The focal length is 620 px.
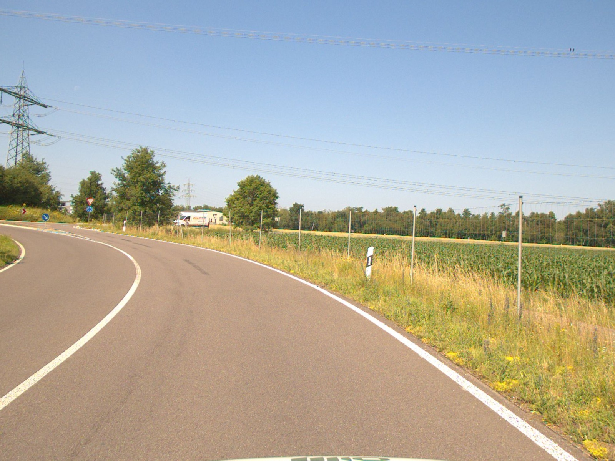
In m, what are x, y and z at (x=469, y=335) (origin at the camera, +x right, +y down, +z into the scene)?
(2.04, 1.26, 7.83)

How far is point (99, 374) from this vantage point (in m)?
6.55

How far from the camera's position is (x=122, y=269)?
20.6 m

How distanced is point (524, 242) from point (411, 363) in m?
3.07

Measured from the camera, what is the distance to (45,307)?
462 inches

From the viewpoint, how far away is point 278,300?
1262 centimetres

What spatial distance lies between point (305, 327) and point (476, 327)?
255 cm

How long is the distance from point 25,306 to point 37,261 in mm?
13399

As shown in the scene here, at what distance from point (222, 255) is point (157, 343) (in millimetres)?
19359

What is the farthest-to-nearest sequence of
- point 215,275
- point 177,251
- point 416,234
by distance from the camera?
1. point 177,251
2. point 215,275
3. point 416,234

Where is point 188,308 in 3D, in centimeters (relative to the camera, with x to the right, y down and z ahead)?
(-220, 138, 1148)

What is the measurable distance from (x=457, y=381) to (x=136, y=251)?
2629cm

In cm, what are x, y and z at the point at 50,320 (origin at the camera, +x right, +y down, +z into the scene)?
(-424, 141, 1022)

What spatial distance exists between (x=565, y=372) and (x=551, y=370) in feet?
0.75

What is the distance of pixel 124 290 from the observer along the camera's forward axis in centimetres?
1453

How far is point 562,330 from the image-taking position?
727cm

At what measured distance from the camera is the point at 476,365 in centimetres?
669

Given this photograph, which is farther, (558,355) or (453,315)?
(453,315)

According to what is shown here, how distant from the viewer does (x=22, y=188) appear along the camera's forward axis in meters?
74.1

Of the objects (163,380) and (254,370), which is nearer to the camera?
(163,380)

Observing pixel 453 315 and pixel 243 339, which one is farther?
pixel 453 315

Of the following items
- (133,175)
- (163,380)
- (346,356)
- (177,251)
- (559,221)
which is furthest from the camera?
(133,175)

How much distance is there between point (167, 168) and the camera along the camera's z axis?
6815cm
